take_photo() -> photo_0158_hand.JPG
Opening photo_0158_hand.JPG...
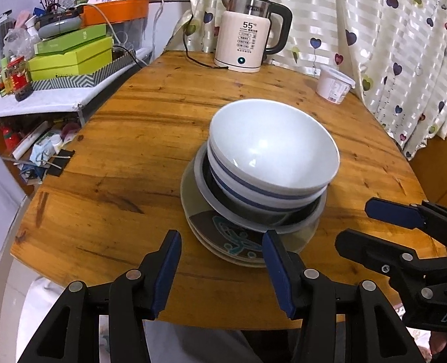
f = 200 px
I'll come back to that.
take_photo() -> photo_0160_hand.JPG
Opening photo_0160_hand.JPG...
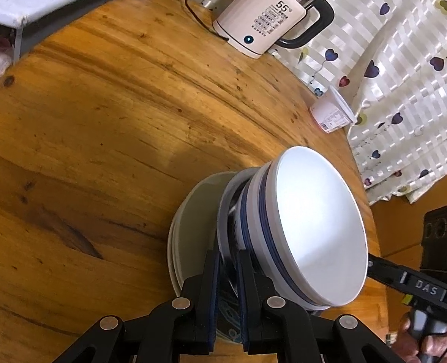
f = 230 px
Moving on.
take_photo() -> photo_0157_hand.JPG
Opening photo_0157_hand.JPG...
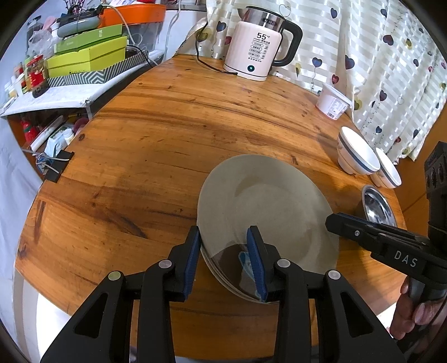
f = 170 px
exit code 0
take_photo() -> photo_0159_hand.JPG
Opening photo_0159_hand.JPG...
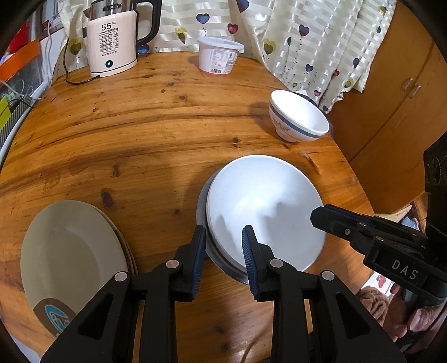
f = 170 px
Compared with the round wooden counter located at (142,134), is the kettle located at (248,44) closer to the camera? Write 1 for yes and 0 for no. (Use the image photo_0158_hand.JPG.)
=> 0
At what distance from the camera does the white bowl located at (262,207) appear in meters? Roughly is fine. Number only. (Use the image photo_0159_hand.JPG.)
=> 0.17
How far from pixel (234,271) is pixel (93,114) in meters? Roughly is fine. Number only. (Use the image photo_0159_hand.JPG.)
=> 0.33
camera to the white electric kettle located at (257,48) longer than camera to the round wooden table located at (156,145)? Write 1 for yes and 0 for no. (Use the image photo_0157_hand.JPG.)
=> 1
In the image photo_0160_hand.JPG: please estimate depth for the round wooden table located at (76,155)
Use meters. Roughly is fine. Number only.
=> 0.16
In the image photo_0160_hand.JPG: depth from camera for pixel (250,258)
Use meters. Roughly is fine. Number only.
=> 0.12
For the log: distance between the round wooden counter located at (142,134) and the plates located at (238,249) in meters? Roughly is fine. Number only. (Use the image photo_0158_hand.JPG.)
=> 0.23
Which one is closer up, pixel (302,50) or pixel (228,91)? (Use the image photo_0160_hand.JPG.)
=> pixel (228,91)
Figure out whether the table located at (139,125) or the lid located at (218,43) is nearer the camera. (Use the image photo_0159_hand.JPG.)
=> table
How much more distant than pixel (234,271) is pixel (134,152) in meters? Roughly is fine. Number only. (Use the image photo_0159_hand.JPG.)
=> 0.09
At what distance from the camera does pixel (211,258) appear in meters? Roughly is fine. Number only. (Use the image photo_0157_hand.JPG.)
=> 0.11
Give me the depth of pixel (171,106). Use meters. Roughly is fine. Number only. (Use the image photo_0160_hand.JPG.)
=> 0.25
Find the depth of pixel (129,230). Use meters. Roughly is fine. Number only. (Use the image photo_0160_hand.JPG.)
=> 0.16
